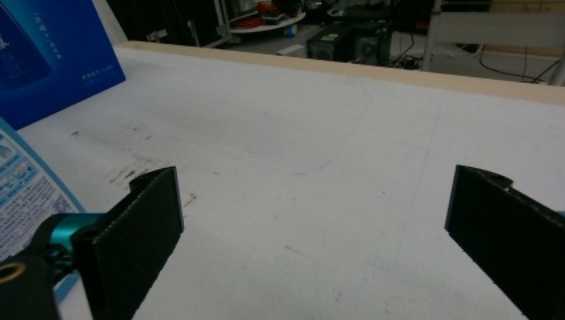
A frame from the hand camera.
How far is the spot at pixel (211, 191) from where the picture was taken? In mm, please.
240 millimetres
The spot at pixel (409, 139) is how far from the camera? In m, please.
0.268 metres
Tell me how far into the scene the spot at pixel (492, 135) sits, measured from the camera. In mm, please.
260 millimetres
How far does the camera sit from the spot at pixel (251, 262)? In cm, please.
18.5 centimetres
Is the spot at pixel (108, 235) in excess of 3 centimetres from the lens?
yes
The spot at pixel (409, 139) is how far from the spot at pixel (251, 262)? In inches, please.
7.2 inches
